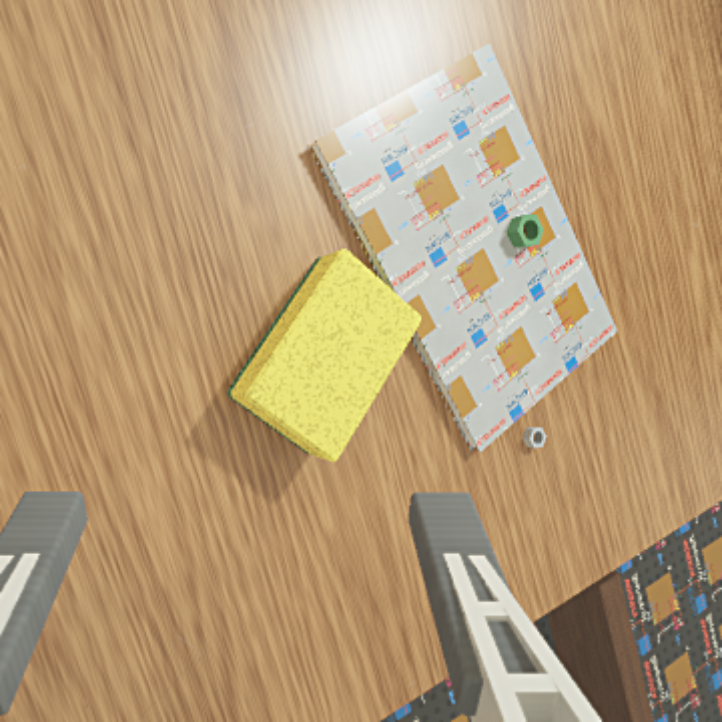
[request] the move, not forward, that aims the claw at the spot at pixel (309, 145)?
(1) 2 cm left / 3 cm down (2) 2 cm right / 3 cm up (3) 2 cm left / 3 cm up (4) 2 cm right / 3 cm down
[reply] (2)
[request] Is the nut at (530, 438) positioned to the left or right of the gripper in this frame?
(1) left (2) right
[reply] (2)
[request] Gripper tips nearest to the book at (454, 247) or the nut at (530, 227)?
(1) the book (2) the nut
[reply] (1)
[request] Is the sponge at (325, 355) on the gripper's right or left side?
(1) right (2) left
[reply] (1)
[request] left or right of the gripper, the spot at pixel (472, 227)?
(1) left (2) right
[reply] (2)
